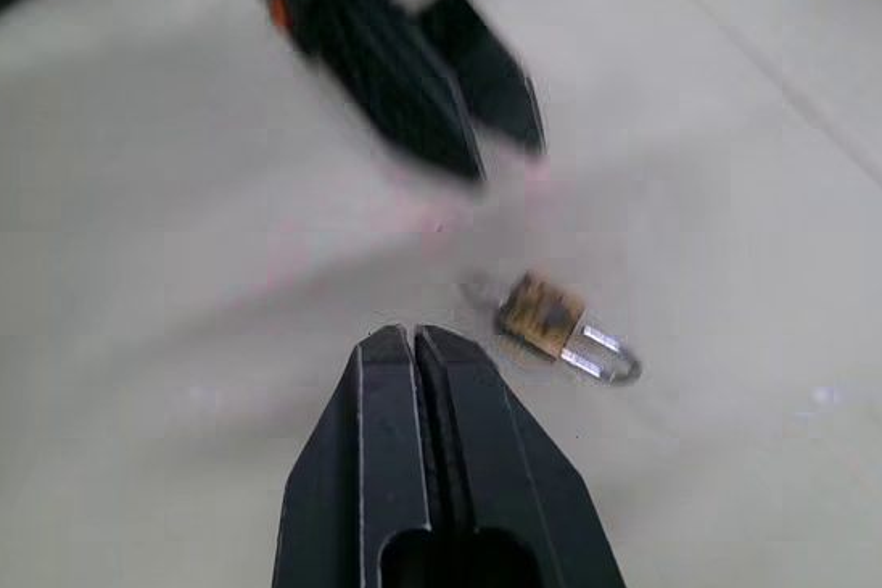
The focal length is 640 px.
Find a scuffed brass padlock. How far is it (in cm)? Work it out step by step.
Position in the image: (536, 316)
Edge pixels: (466, 280), (641, 368)
Span in the image = sqrt((641 - 466)^2 + (368 - 280)^2) = 196 px
Physical span: about 6.5 cm
Distance = focal length * physical span / span in the image = 640 * 6.5 / 196 = 21.2 cm
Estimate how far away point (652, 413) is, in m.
0.202
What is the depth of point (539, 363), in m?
0.207
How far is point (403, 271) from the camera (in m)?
0.218
